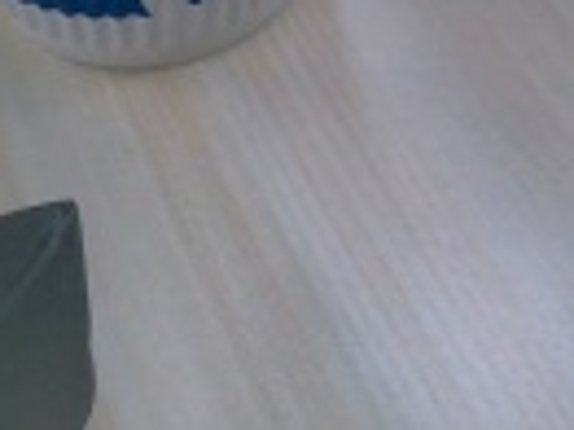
If I'm looking through this camera, how far away is the surface at column 98, row 190, in metres?
~0.150 m

does the surface at column 571, row 10 exceed 0.22 m in distance from the camera
no

Next, the distance between the surface at column 444, row 133 and the surface at column 181, row 392. [metres]
~0.056 m

How far is the surface at column 571, row 10 to the surface at column 37, row 76, in metres?
~0.090 m

